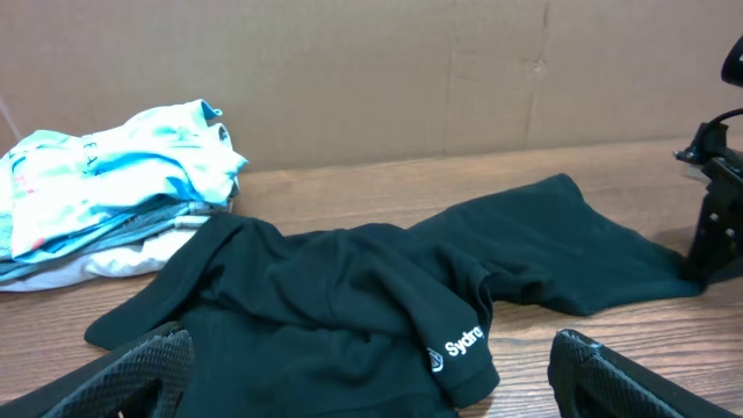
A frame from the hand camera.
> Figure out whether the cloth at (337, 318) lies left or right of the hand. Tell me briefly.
Confirmed: left.
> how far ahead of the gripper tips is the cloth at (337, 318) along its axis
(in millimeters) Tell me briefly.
159 millimeters in the pointing direction.
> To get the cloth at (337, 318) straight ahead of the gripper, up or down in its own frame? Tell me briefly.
You'd move down.
